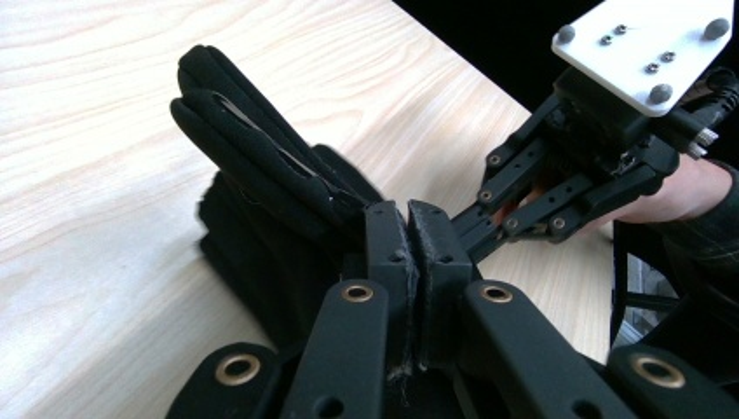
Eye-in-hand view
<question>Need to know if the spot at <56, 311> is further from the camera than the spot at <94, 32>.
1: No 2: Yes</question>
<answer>1: No</answer>
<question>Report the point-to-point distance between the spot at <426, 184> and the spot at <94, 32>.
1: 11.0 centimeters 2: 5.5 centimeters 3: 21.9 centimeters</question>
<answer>3: 21.9 centimeters</answer>
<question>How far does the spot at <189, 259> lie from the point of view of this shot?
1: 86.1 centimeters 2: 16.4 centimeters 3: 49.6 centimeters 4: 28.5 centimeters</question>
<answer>2: 16.4 centimeters</answer>
